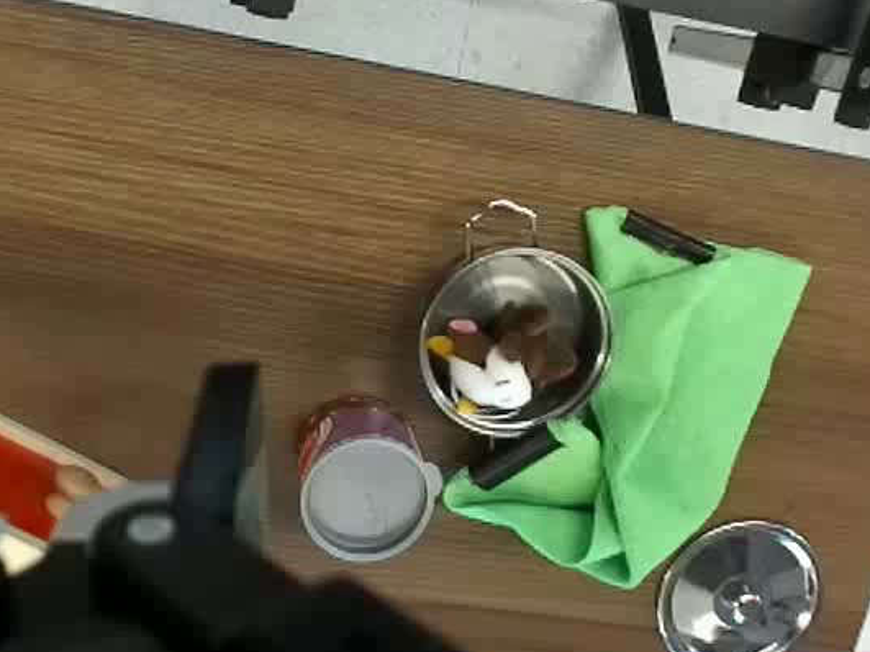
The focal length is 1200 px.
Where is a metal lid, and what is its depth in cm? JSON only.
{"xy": [739, 593], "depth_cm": 68.1}
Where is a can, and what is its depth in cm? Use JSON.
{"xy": [371, 492], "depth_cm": 60.1}
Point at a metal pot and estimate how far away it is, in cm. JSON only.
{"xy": [518, 280], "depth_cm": 61.5}
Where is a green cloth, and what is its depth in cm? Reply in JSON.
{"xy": [693, 369], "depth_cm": 64.0}
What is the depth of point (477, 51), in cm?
134.2
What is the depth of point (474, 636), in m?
0.67
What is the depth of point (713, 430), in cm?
64.8
